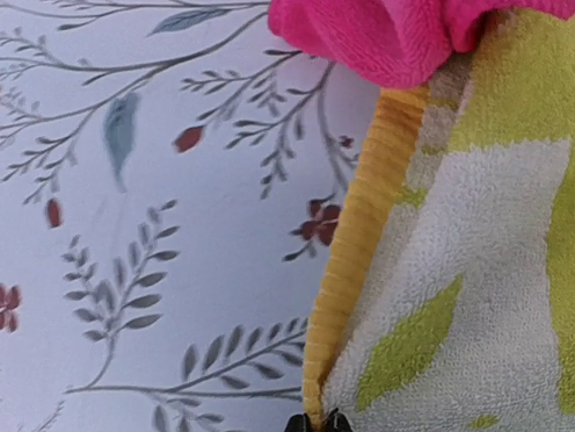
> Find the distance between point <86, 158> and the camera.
~0.115 meters.
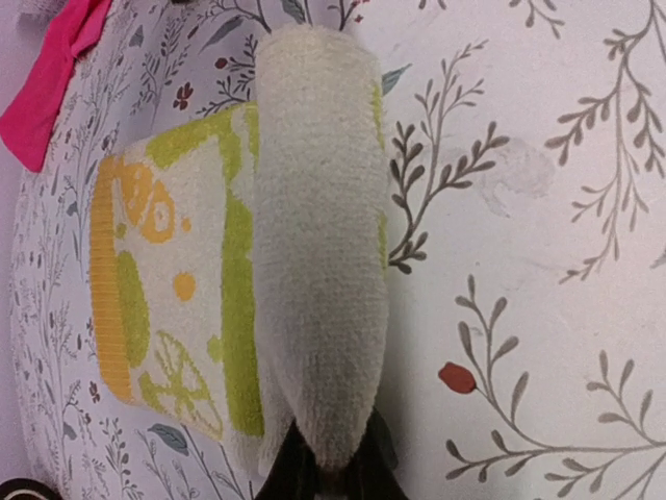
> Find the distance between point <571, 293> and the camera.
~0.077 meters.
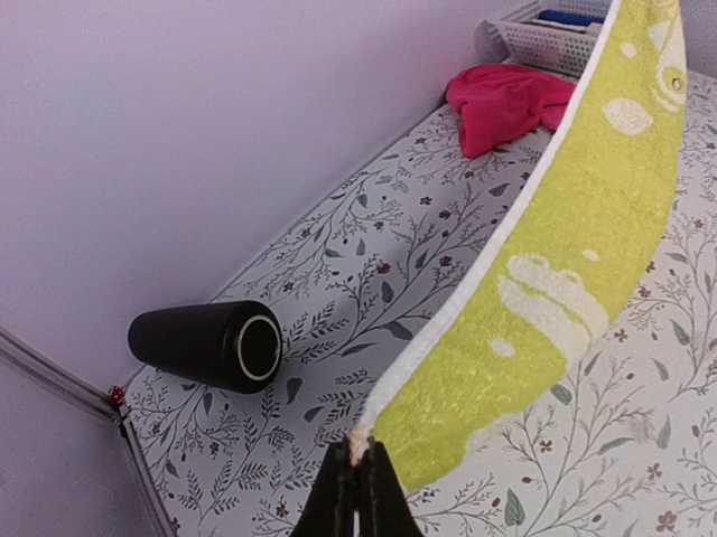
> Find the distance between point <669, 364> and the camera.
~0.260 meters.
